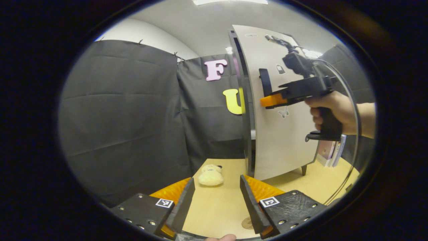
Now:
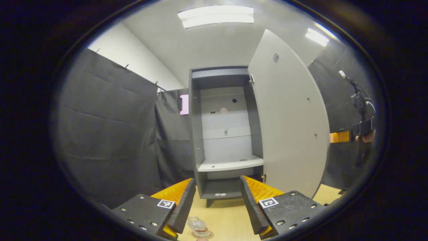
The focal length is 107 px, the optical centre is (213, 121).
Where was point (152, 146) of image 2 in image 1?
[178, 117]
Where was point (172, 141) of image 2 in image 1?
[200, 109]
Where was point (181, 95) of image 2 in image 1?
[205, 62]
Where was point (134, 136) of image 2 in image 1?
[158, 106]
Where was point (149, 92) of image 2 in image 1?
[170, 62]
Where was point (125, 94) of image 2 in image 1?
[144, 65]
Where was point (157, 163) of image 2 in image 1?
[184, 135]
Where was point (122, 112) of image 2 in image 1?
[143, 82]
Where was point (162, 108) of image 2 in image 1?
[185, 76]
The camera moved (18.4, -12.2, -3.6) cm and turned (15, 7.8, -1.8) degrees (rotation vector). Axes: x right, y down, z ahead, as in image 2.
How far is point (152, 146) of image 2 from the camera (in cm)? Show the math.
Match in image 1: (178, 117)
Lens distortion: too large to triangulate
Depth by eye ≈ 111.0 cm
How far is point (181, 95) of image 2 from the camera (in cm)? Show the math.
Match in image 1: (205, 62)
Lens distortion: too large to triangulate
Depth by eye ≈ 140.8 cm
